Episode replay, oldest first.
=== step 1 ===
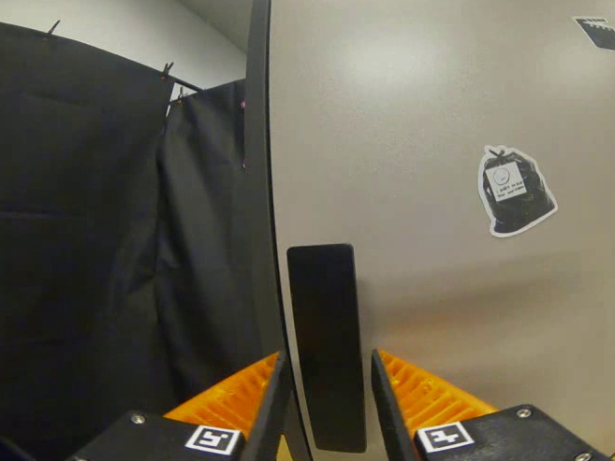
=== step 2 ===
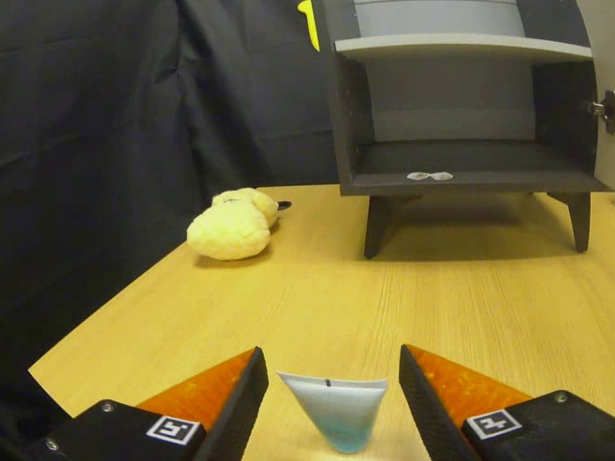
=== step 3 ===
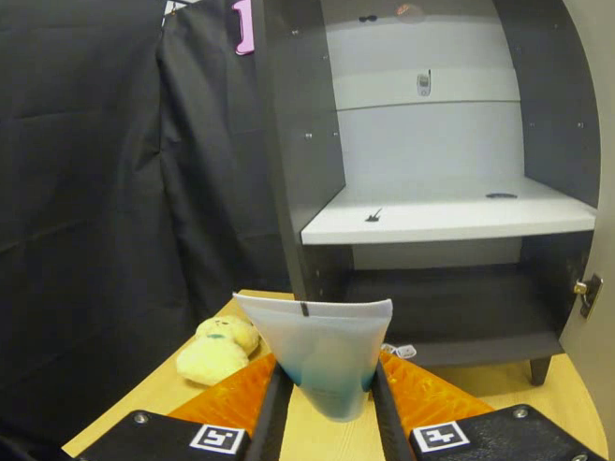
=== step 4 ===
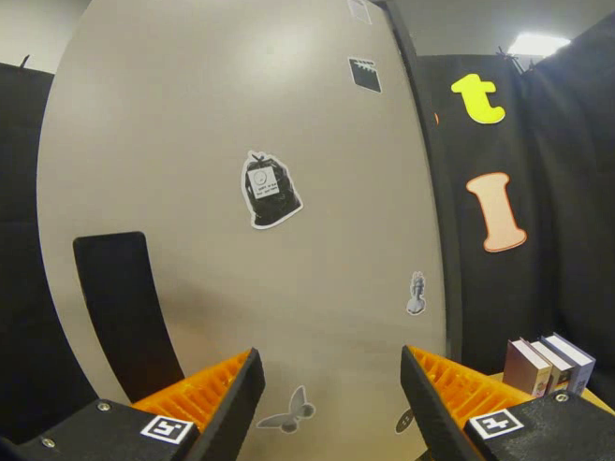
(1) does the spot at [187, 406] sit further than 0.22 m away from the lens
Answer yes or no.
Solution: no
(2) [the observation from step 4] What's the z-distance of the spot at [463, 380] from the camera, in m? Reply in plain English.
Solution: It's roughly 0.097 m from the lens.
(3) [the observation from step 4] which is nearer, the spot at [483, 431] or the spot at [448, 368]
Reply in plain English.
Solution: Going with the spot at [483, 431].
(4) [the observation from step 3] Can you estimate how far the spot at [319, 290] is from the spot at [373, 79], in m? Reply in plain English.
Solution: That's roughly 0.435 m.
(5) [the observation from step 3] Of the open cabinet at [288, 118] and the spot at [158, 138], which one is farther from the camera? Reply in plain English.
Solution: Looks like the spot at [158, 138].
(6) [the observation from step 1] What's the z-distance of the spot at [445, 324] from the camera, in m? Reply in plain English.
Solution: Looks like 0.143 m.
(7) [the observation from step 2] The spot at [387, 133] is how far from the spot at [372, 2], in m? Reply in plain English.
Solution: ~0.339 m
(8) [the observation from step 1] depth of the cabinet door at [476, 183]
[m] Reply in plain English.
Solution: It's about 0.144 m away.
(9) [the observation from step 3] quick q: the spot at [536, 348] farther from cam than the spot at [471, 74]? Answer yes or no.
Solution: no
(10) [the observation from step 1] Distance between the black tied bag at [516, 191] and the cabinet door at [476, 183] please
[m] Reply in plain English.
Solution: approx 0.023 m
